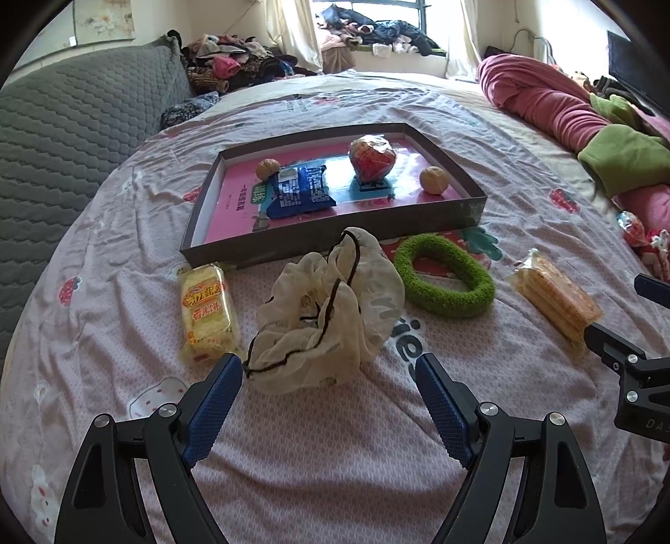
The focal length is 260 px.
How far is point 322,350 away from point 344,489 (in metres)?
0.08

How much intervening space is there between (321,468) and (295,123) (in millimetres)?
527

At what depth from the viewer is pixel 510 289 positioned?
17.5 cm

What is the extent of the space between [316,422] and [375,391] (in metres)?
0.04

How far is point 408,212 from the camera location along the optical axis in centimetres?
21.5

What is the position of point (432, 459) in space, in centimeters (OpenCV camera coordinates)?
(5.4, 9.2, 10.8)

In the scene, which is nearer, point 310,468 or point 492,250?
point 310,468

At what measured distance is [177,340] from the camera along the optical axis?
0.18m

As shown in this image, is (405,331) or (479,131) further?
(479,131)

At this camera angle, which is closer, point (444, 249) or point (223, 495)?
point (223, 495)

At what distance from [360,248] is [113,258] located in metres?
0.33

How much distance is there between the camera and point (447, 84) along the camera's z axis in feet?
2.95

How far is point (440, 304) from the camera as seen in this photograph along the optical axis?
0.527ft

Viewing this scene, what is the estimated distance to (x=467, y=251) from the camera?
0.693 ft

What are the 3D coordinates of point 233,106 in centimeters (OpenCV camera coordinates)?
(-38.7, -71.4, 78.7)

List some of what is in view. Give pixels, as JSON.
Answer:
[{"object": "window", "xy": [384, 12]}]

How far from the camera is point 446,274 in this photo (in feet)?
0.64

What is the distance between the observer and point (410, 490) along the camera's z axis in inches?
3.90
